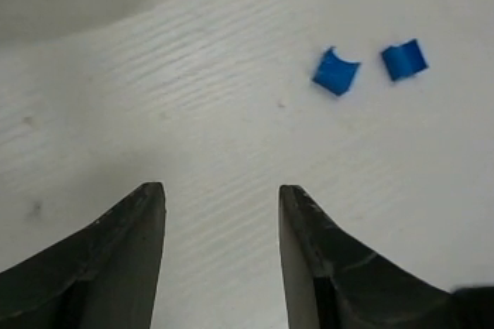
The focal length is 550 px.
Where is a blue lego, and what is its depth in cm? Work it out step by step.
Position in the image: (336, 72)
Edge pixels: (319, 62), (352, 81)
Size in pixels = sqrt((352 - 319)**2 + (81 - 62)**2) = 38 px
True size ~ 1.7 cm
Depth = focal length * true size / size in pixels = 550 * 1.7 / 38 = 24.6 cm
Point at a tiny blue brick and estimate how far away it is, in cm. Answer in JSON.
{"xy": [405, 61], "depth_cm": 26.1}
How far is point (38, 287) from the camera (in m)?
0.080
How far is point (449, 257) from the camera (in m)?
0.250
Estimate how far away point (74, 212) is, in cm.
20.7
